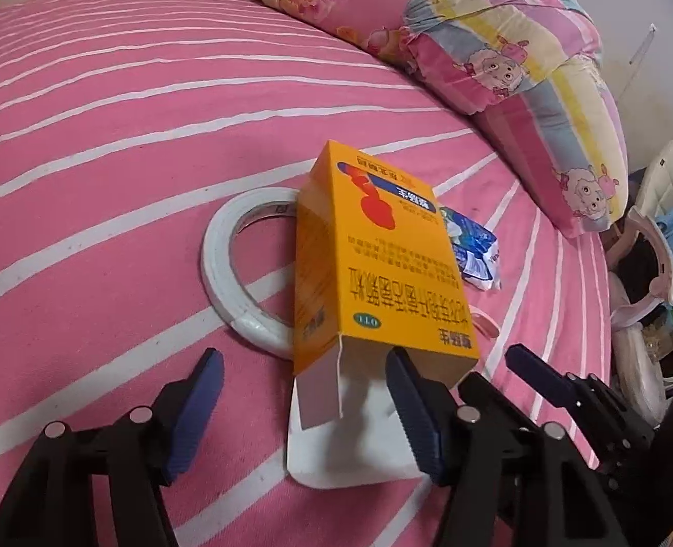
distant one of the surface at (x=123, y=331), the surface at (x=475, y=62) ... the surface at (x=475, y=62)
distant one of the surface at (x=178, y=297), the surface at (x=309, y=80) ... the surface at (x=309, y=80)
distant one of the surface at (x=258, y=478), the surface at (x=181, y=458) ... the surface at (x=258, y=478)
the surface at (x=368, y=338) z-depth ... 100 millimeters
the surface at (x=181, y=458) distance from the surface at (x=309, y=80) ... 383 millimeters
